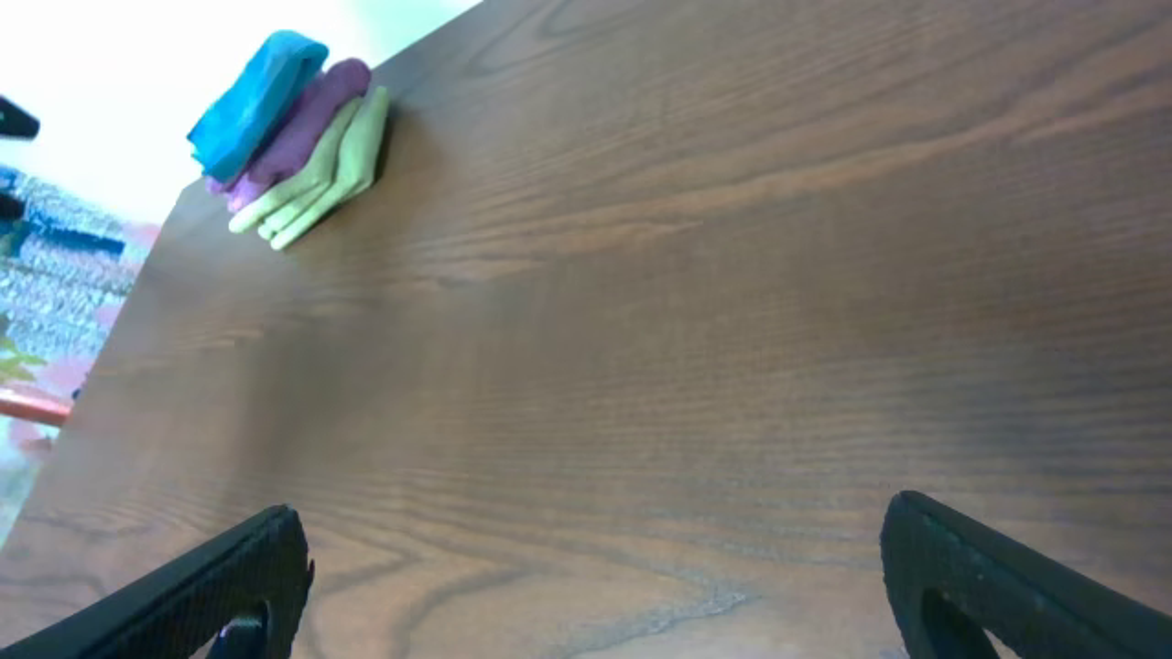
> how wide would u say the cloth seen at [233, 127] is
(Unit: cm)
~5 centimetres
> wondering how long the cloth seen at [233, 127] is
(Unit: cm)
~15 centimetres
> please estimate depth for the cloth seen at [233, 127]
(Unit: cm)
~53 centimetres
